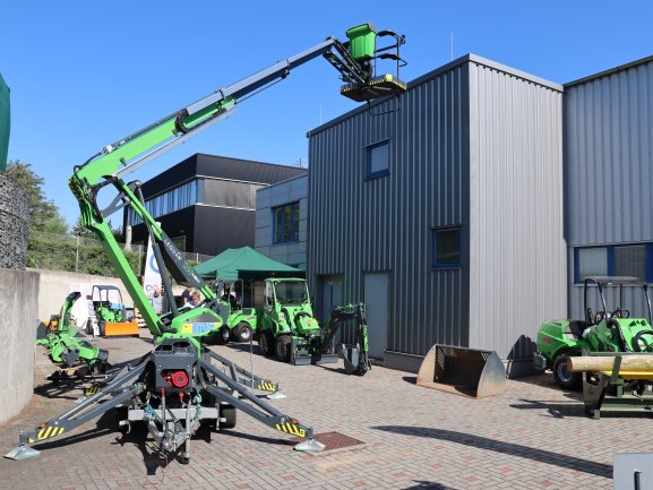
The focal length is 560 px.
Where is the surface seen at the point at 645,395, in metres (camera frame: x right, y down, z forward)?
(4.90, 2.31, 8.65)

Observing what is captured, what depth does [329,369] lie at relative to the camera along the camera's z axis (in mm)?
13728

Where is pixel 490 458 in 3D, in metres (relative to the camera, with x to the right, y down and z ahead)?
(1.90, 2.48, 6.51)

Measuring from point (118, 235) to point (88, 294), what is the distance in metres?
24.2

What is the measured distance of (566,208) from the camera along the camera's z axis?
45.6 ft

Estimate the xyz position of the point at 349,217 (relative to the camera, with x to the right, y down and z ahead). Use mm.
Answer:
(662, -797, 16444)

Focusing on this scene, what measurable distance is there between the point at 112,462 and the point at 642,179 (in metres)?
11.6

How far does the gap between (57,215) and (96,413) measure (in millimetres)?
48412

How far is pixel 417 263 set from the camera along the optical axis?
45.1 ft

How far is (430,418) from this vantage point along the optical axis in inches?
342

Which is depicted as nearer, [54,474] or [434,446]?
[54,474]

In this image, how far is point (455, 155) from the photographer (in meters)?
12.8

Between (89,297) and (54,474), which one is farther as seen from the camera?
(89,297)

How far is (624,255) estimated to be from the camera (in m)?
12.6

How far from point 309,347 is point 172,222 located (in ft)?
93.2

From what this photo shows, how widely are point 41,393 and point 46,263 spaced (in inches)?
711

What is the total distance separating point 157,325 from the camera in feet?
27.2

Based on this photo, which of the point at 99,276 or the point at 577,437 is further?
the point at 99,276

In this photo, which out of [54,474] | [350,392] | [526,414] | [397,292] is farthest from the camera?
[397,292]

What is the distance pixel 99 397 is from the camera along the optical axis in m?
6.80

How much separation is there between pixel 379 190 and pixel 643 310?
6.83 metres

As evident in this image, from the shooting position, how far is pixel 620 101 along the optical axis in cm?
1262

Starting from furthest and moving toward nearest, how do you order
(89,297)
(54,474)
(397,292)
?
1. (89,297)
2. (397,292)
3. (54,474)
